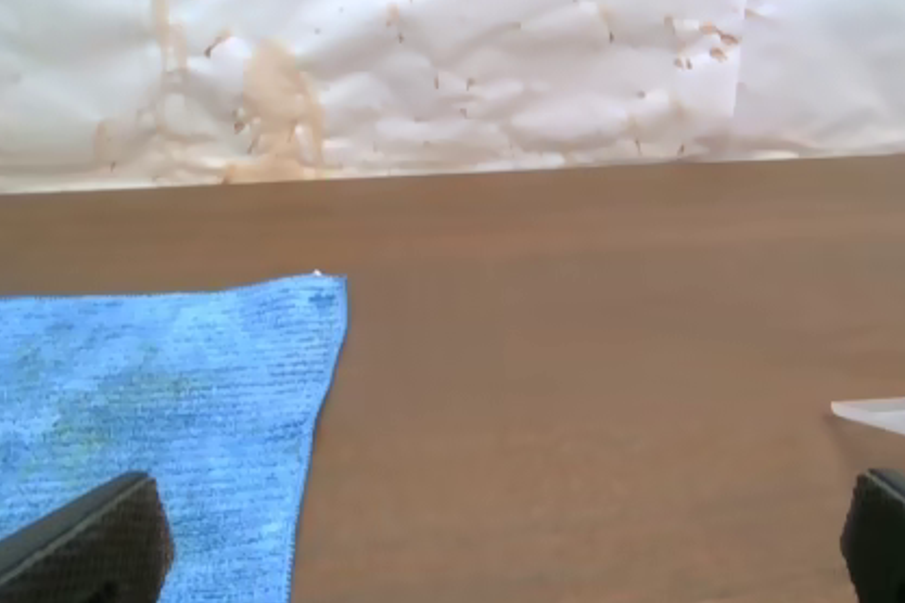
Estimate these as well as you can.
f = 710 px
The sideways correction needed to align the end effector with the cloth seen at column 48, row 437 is 228mm to the left.
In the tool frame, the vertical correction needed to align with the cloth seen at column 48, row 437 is 159mm down.
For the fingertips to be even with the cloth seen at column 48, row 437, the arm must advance 181mm.
